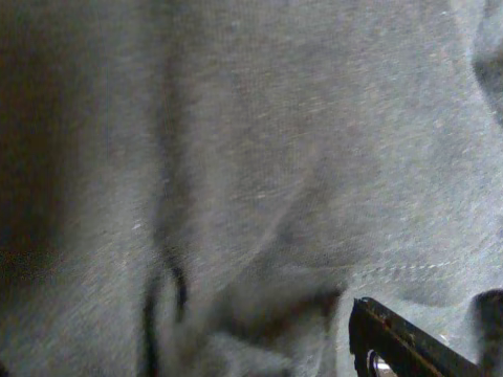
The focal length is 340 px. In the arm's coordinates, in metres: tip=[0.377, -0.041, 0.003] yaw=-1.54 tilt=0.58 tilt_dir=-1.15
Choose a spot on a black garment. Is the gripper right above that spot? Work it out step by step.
Black garment: pixel (195, 168)
Where the gripper would land: (196, 277)
Gap right in the image ≈ 0.001 m
Gap up in the image ≈ 0.037 m
Image right, in the arm's axes = (cos(yaw), sin(yaw)) = (cos(-1.54), sin(-1.54)) = (0.031, -1.000)
Image up, in the arm's axes = (-sin(yaw), cos(yaw)) = (1.000, 0.031)
Move = gap right × image right + gap up × image up = 0.001 × (0.031, -1.000) + 0.037 × (1.000, 0.031) = (0.037, 0.000) m
Target = tip + move = (0.377, -0.041) + (0.037, 0.000) = (0.414, -0.041) m
Length of the move = √(0.037² + 0.000²) = 0.037 m
Lined up (within 0.02 m)? 0.037 ≥ 0.02, so no
